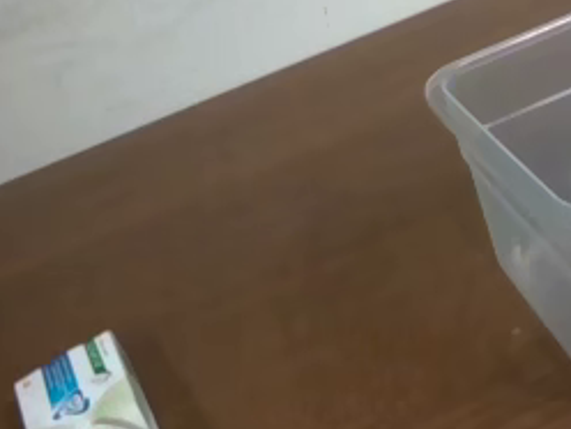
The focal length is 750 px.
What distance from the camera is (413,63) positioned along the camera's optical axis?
0.56 meters

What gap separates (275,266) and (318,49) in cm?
27.7

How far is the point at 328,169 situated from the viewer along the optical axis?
47.8 cm

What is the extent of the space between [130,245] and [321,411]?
208mm

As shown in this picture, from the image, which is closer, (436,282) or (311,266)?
(436,282)

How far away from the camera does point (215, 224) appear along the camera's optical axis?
469 mm

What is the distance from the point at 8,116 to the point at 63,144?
1.98 inches

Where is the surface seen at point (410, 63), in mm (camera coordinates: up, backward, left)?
(115, -561, -95)

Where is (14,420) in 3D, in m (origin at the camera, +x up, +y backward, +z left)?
(-0.104, -0.386, 0.138)

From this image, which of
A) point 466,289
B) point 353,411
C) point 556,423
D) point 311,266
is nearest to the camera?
point 556,423

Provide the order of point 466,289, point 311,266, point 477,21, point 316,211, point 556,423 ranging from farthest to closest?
1. point 477,21
2. point 316,211
3. point 311,266
4. point 466,289
5. point 556,423

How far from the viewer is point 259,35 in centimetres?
61.7

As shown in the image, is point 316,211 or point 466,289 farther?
point 316,211

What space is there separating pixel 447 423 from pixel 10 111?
1.498 ft

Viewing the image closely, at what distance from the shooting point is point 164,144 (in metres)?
0.59

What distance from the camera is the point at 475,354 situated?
12.67 inches

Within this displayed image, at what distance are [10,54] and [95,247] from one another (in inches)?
7.81

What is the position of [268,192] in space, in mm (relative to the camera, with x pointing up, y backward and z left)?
(15, -478, 11)

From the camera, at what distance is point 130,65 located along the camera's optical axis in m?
0.61

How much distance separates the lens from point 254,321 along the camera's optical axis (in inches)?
15.14

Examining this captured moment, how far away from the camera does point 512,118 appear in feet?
1.07

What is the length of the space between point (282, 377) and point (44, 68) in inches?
14.57
